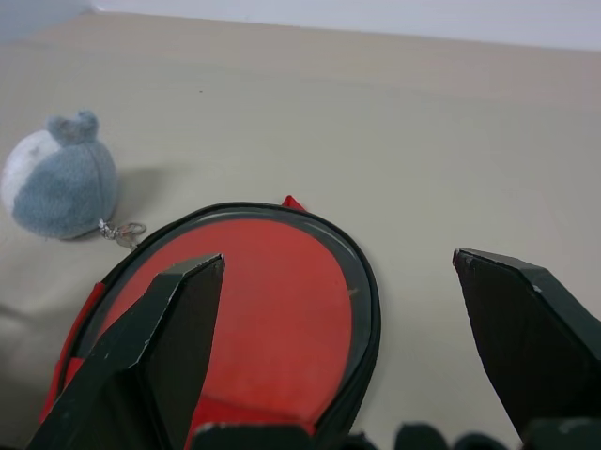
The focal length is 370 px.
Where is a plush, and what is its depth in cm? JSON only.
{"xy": [59, 173], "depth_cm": 26.0}
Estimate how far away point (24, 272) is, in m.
0.26
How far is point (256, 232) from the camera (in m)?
0.27
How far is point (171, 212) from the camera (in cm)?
30.3
